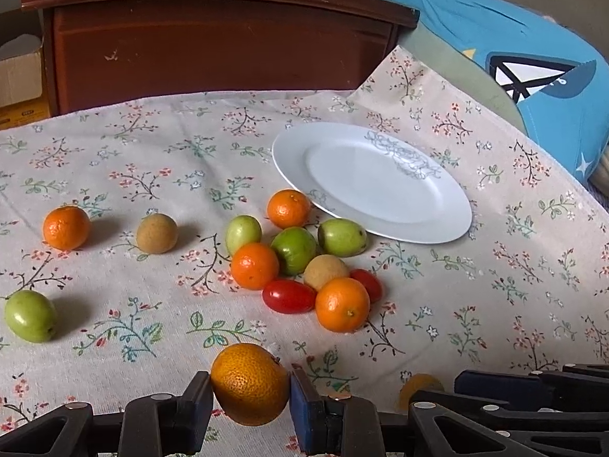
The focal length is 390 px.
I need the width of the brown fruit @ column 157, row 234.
1.1 inches
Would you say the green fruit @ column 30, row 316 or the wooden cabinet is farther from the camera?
the wooden cabinet
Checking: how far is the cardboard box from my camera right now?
16.0 inches
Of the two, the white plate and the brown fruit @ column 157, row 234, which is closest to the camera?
the brown fruit
